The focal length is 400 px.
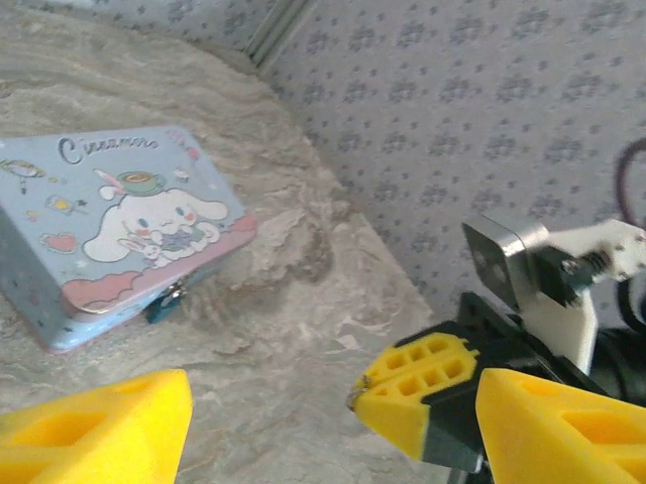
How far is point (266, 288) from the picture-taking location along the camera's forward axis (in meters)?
0.438

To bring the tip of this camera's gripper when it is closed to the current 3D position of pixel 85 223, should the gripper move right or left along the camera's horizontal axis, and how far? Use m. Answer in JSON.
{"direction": "left", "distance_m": 0.158}

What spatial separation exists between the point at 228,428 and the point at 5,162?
0.247 m

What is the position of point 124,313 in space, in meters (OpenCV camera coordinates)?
(-0.145, 0.050, 0.280)

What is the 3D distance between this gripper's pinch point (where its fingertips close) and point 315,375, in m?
0.342

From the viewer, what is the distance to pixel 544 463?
66mm

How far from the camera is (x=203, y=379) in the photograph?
13.08 inches

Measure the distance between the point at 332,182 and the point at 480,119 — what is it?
0.838ft

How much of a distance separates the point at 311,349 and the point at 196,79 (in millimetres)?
413

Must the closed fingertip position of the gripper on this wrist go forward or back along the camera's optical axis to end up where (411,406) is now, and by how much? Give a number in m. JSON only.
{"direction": "forward", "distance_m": 0.089}

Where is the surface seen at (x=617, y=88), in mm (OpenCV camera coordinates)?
(388, -207, 525)

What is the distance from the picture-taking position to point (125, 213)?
0.278m

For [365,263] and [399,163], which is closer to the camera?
[365,263]

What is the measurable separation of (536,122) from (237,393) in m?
0.550

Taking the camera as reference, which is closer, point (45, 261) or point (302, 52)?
point (45, 261)

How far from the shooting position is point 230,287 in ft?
1.326

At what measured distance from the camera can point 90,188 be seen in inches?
10.61

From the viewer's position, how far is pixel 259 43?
0.738m

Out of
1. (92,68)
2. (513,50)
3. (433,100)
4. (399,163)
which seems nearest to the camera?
(92,68)

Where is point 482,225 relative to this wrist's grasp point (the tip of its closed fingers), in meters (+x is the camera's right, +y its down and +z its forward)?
(0.074, -0.043, 0.099)

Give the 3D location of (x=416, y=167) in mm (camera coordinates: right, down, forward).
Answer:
(154, -130, 689)

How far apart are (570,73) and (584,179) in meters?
0.152

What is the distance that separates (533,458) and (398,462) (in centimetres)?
41.5

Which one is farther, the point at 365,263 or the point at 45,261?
the point at 365,263

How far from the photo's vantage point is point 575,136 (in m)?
0.563

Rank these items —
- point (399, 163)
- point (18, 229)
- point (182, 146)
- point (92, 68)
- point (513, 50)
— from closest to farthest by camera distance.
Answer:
point (18, 229)
point (182, 146)
point (92, 68)
point (513, 50)
point (399, 163)

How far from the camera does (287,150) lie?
2.060 feet
